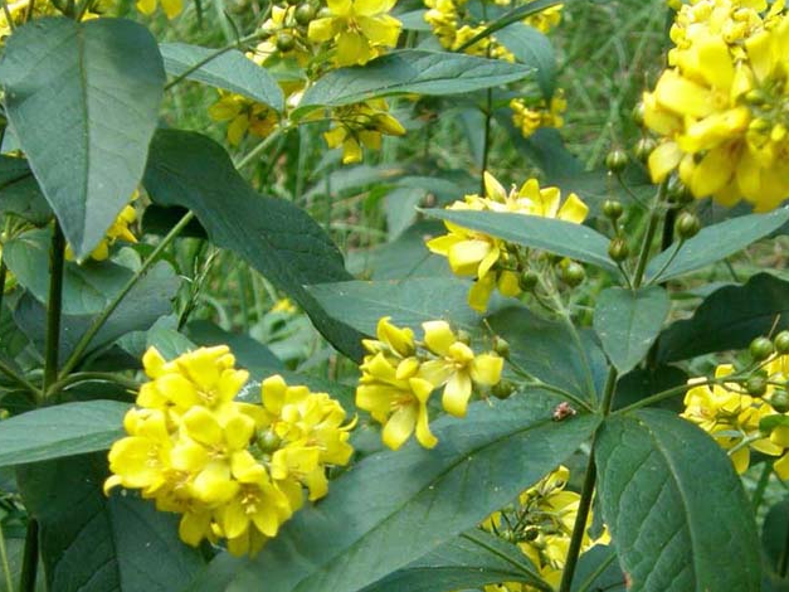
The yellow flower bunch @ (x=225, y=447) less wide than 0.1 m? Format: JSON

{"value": true}

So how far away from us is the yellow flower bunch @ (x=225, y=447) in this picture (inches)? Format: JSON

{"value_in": 21.5}

